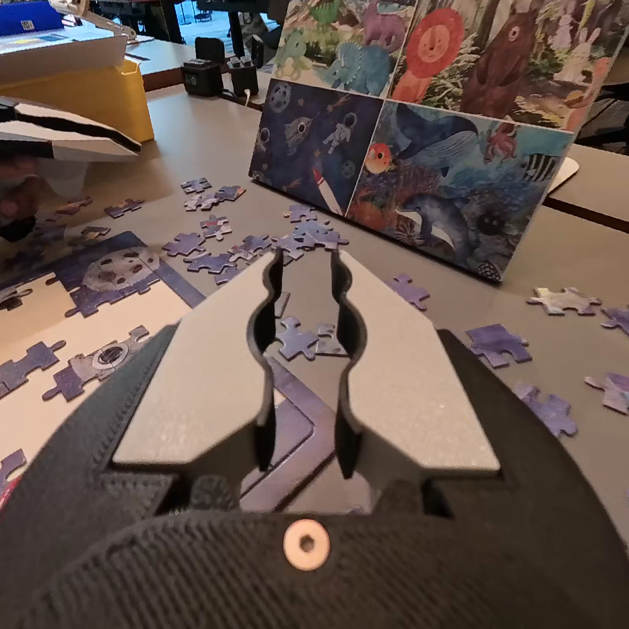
1. Determine whether the puzzle board at (133, 304) is positioned at a distance of less than 10 cm from the camera.
A) Yes
B) No
B
2. If I'm looking through this camera, how far away is pixel (214, 201)?
A) 10.1 cm
B) 79.8 cm
C) 40.1 cm
D) 20.2 cm
C
3. What's the distance from my viewpoint to pixel (141, 163)?
A) 48.9 cm
B) 100.9 cm
A
4. What's the distance to pixel (181, 88) from the camera position?
A) 52.4 cm
B) 36.1 cm
C) 76.1 cm
C
5. Range to pixel (234, 284)?
A) 6.6 cm
B) 18.4 cm
C) 11.0 cm
D) 30.9 cm
C
6. Please report the distance between the lens and pixel (360, 507).
A) 32.0 cm
B) 18.7 cm
C) 54.8 cm
B
7. How do pixel (477, 621) and pixel (315, 285) compare, which is closer to the camera?
A) pixel (315, 285)
B) pixel (477, 621)
B
8. Any idea how far pixel (141, 163) is from the puzzle board at (133, 304)?
A) 29.5 cm
B) 14.9 cm
A
